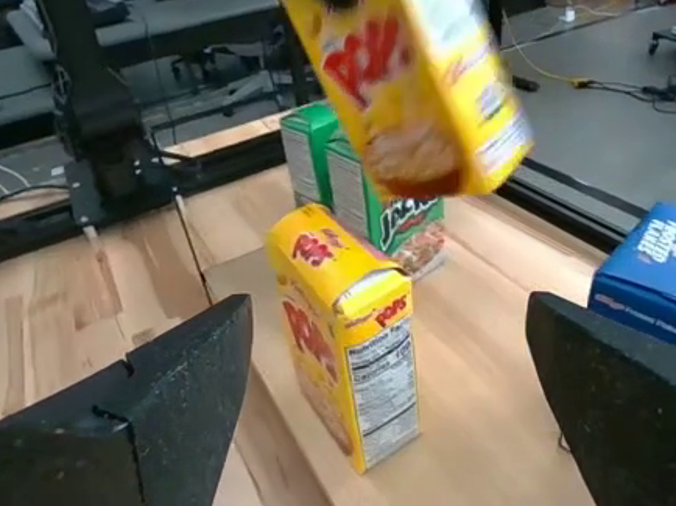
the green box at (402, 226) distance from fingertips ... 25.8cm
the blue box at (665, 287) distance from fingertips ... 13.7cm
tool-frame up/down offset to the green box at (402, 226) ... down 7.3cm
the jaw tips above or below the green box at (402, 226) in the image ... below
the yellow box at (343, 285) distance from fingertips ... 10.3cm
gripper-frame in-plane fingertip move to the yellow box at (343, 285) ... left 1.5cm, then down 4.1cm
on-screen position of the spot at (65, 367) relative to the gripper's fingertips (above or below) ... below
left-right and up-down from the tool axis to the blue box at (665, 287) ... right 10.9cm, then down 3.4cm
